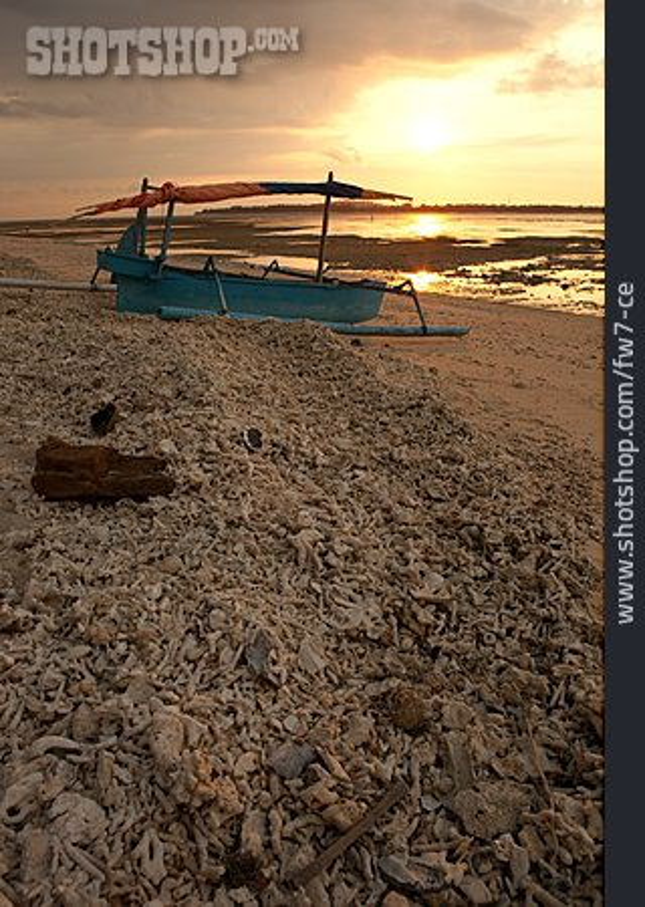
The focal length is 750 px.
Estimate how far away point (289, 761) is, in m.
3.252
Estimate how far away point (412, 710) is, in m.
3.619
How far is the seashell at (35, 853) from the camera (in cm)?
274.0
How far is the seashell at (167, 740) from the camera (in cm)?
308.0
